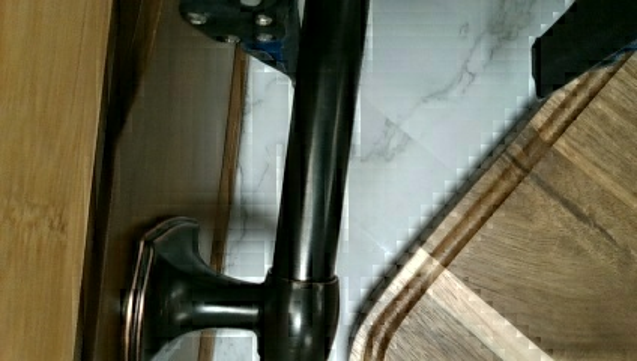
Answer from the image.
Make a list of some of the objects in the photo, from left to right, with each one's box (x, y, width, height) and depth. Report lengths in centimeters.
1. wooden cutting board: [0, 0, 111, 361], 11.0 cm
2. wooden cutting board: [350, 57, 287, 304], 21.0 cm

